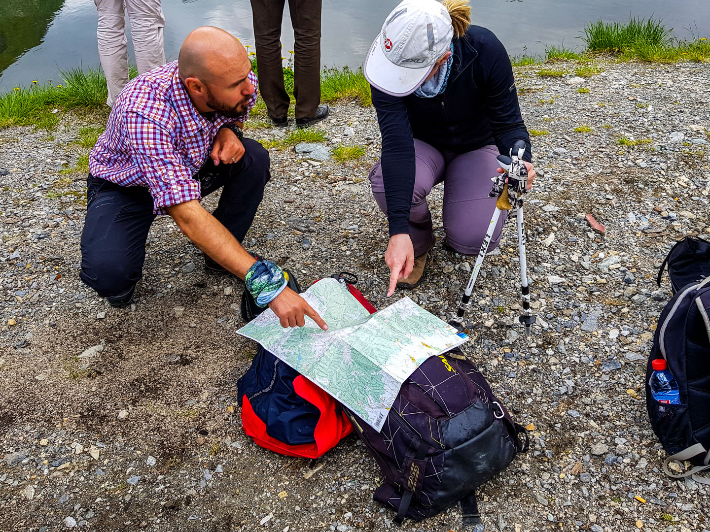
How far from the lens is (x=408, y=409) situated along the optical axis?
7.89 ft

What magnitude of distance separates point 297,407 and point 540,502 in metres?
1.22

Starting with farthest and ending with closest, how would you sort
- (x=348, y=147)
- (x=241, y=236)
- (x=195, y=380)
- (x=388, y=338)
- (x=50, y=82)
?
(x=50, y=82) → (x=348, y=147) → (x=241, y=236) → (x=195, y=380) → (x=388, y=338)

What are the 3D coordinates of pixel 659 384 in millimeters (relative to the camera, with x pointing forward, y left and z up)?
(2582, -1492, -583)

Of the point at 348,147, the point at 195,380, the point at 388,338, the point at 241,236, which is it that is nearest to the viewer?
the point at 388,338

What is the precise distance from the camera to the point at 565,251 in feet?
13.2

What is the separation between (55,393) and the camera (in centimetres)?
310

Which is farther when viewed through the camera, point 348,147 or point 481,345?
point 348,147

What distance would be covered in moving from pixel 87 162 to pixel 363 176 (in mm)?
2726

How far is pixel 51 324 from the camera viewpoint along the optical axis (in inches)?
141

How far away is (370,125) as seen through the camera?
604 cm

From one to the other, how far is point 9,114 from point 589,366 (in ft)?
22.7

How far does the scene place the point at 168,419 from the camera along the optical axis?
116 inches

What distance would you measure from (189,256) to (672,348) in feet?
10.7

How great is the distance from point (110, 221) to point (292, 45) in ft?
28.9

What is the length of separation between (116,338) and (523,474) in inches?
99.8

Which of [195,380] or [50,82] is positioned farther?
[50,82]

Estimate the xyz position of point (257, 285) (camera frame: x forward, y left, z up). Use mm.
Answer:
(2666, 477, -98)

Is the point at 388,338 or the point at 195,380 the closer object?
the point at 388,338

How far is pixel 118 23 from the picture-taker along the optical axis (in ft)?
17.9

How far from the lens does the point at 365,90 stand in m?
6.75

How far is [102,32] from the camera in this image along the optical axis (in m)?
5.40

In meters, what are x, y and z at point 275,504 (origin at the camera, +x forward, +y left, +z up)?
(2.53, 0.37, -1.11)
